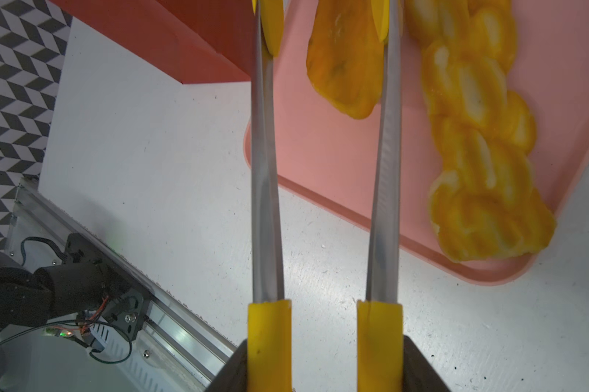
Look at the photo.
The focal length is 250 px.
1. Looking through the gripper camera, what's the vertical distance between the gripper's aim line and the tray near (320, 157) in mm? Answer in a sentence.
That's 19 mm up, gripper frame.
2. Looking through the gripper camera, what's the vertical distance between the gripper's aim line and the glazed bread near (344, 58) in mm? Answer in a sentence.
That's 94 mm up, gripper frame.
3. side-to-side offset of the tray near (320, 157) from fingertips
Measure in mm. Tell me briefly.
Roughly 8 mm to the right for the tray near (320, 157).
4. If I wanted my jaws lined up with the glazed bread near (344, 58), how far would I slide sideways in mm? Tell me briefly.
Just about 18 mm to the right.
